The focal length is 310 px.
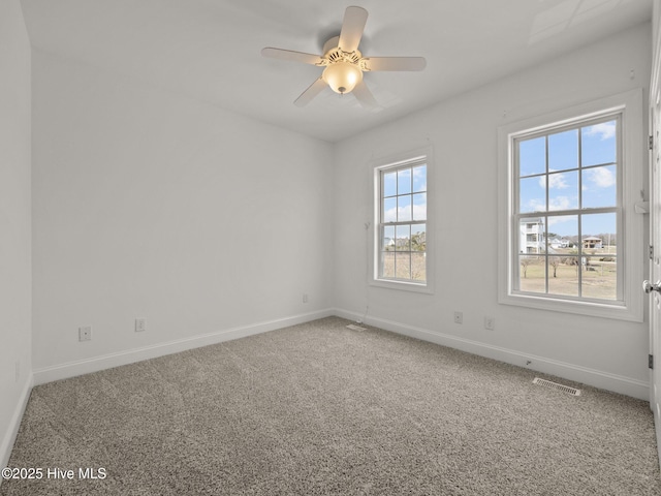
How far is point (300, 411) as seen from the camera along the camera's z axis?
80.7 inches

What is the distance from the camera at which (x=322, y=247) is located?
4562 millimetres

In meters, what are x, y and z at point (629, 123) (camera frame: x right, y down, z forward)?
(2.15, -0.90, 2.23)

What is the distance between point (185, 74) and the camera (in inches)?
111

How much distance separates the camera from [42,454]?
162 centimetres

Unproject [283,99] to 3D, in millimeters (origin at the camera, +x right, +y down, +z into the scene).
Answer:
(-501, -1581, 3301)

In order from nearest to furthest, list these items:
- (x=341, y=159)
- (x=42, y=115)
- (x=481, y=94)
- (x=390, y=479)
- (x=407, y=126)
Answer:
(x=390, y=479) < (x=42, y=115) < (x=481, y=94) < (x=407, y=126) < (x=341, y=159)

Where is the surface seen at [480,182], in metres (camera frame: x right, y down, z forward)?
(1.49, -0.65, 3.06)

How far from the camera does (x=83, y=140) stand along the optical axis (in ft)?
8.63

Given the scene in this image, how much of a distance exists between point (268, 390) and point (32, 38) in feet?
10.4

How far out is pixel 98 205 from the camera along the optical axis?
8.89 ft

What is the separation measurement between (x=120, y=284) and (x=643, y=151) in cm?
429

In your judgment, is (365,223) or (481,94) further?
(365,223)

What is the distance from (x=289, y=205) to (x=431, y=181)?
1822 mm

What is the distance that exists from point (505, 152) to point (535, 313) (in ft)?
4.86

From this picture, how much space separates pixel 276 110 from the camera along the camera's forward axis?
11.6 ft

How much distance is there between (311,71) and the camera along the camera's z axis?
276 cm

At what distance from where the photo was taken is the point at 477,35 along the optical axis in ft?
7.59

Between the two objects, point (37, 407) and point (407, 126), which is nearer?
point (37, 407)

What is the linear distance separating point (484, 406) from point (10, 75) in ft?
11.9

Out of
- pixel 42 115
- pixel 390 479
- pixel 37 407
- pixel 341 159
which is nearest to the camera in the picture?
pixel 390 479

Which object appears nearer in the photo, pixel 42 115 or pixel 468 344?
pixel 42 115

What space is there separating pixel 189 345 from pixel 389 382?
2098 mm
